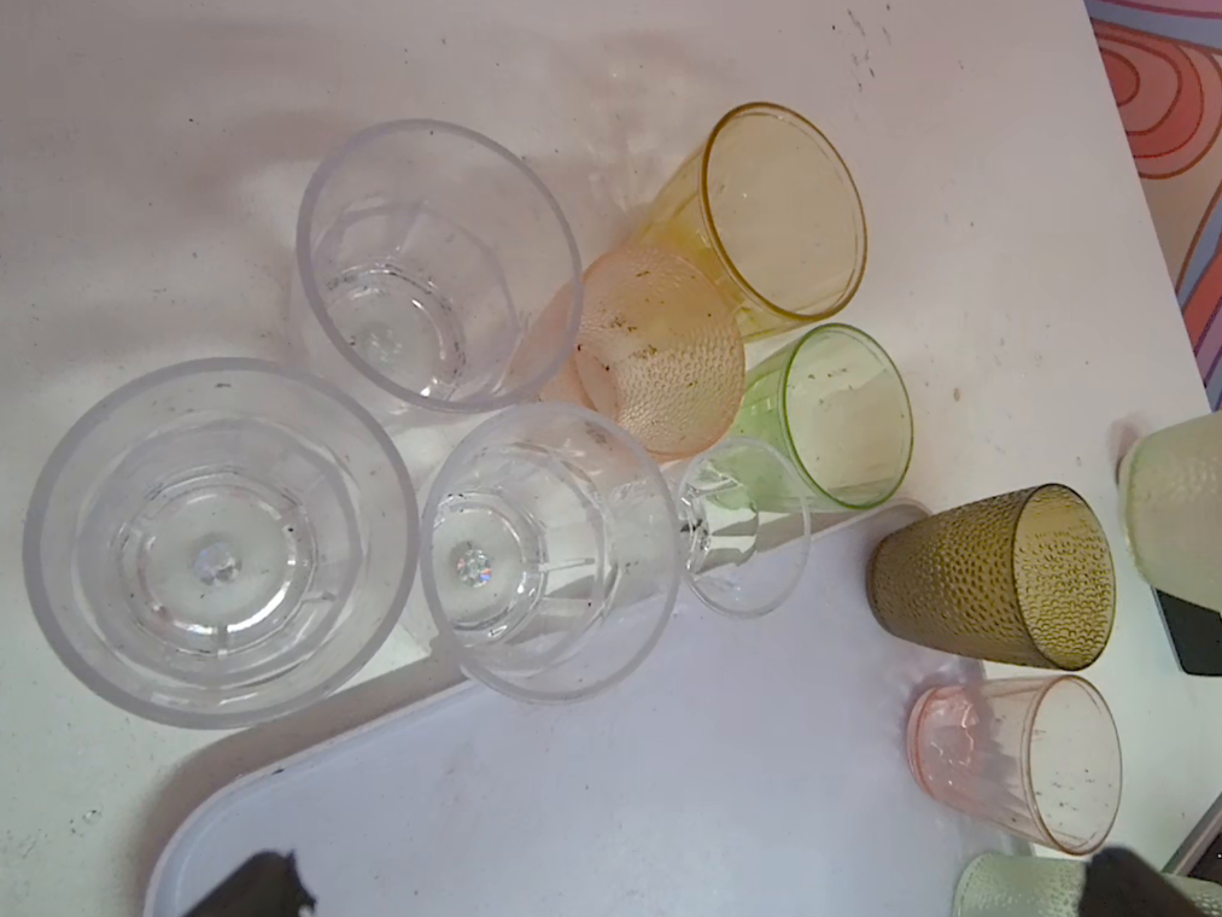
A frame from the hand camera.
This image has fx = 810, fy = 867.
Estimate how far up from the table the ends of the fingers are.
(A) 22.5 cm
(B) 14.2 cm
A
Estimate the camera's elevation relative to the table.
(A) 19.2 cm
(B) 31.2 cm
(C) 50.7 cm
B
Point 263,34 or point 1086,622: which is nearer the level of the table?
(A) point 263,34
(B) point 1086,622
A
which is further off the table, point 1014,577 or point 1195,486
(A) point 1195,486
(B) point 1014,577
A
